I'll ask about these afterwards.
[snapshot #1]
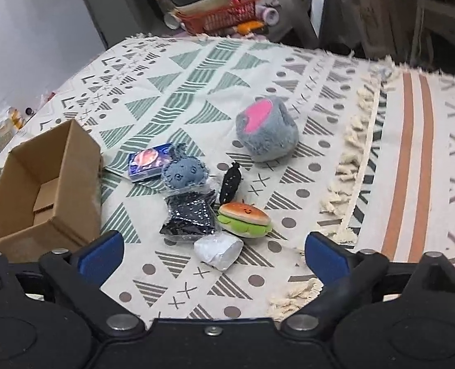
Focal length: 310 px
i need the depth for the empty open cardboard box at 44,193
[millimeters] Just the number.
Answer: 468
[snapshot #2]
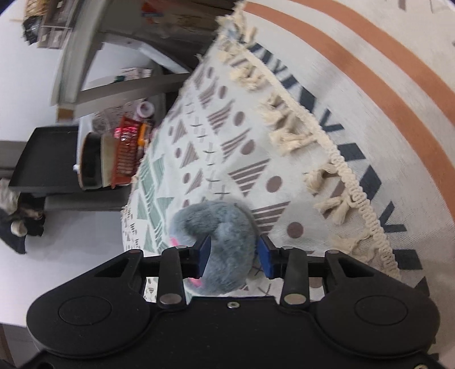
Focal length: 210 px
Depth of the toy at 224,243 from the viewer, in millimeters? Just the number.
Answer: 170
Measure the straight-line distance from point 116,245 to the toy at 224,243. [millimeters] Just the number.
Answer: 1611
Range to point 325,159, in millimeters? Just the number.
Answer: 141
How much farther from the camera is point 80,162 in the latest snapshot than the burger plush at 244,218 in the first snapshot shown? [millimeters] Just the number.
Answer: 103
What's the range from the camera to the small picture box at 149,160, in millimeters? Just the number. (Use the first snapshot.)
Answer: 423
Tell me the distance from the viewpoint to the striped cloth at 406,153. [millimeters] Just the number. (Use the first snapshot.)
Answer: 367
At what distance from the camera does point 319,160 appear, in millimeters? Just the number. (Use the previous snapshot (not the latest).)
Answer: 404
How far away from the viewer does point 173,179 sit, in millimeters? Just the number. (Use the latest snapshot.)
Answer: 316
